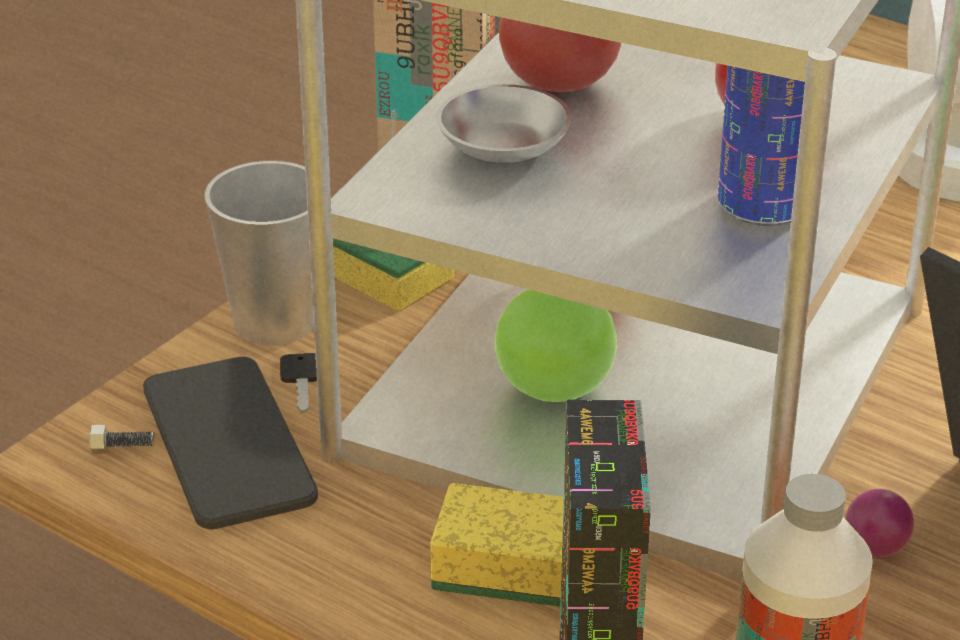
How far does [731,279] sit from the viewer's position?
3.702 ft

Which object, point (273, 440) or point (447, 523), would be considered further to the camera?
point (273, 440)

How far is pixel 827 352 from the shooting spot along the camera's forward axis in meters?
1.352

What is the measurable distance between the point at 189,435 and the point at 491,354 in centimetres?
20.3

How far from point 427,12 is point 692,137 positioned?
8.90 inches

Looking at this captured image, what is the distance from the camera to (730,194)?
1.169 meters

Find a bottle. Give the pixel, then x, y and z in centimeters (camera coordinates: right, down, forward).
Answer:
(805, 569), at (16.4, 12.6, 104.4)

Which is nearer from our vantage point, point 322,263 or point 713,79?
point 322,263

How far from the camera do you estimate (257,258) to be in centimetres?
133.7

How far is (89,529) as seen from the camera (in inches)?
48.99

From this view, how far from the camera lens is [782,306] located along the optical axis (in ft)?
3.539

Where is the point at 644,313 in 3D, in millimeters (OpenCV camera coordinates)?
(89, -4, 1124)

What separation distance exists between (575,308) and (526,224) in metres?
0.114

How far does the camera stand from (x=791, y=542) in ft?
3.438

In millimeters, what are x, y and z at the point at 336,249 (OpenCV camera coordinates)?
(-99, -49, 1435)

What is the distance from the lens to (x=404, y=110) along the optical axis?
4.684ft

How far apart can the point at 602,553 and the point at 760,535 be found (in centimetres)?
10.6

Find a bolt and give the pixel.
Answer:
(117, 439)
